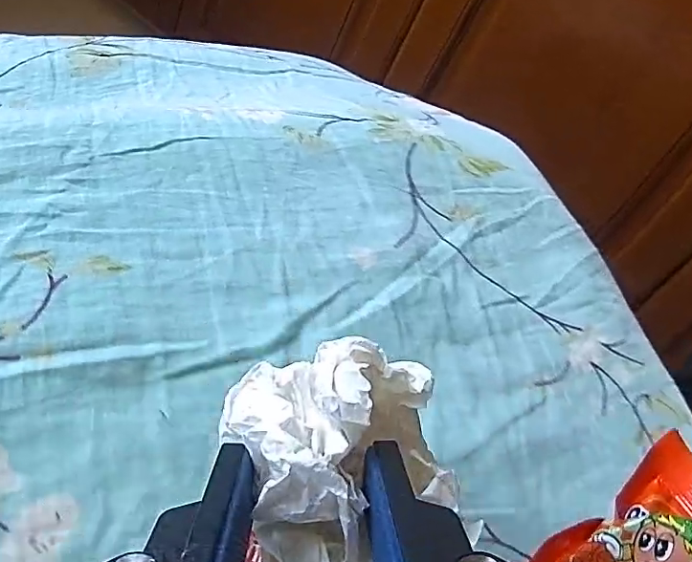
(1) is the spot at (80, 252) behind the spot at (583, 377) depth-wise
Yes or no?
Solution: No.
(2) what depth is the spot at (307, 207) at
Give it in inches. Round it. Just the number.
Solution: 9
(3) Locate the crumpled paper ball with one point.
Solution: (323, 438)
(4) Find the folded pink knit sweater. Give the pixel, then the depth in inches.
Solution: Not in view.
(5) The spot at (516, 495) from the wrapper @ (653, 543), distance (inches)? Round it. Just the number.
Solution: 2
